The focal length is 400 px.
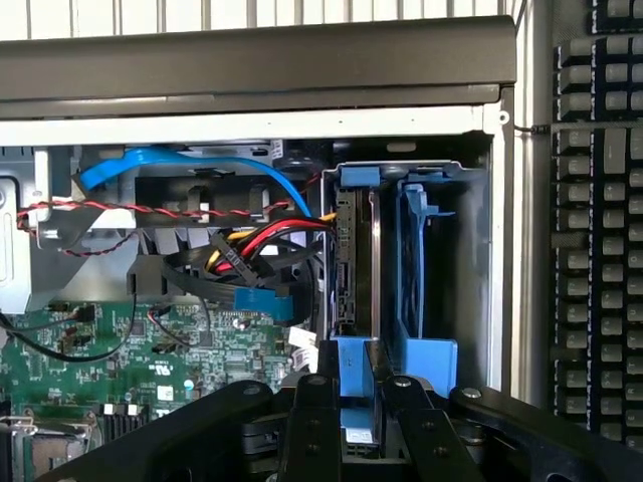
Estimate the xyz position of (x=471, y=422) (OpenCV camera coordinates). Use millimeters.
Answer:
(38, 45, 99)

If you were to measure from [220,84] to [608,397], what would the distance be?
327mm

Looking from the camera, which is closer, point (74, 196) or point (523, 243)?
point (74, 196)

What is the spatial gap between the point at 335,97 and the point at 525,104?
0.227 metres

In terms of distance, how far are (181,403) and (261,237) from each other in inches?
9.84

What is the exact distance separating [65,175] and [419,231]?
0.173 m

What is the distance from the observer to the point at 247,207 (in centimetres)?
22.7

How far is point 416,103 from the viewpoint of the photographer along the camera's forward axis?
0.152m

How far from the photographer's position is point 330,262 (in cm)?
18.2

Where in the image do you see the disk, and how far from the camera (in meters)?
[350,263], 0.176 meters

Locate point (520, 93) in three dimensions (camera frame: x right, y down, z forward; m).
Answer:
(0.159, -0.120, 0.311)

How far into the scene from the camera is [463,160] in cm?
17.0

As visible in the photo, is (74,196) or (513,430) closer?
(513,430)

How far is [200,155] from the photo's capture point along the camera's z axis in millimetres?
181

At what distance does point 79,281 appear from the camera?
34.4cm

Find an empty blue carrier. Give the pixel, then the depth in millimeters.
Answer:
(422, 261), 192 millimeters

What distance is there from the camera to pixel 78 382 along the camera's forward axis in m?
0.337

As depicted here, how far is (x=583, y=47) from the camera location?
0.899 feet

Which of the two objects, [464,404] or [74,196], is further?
[74,196]
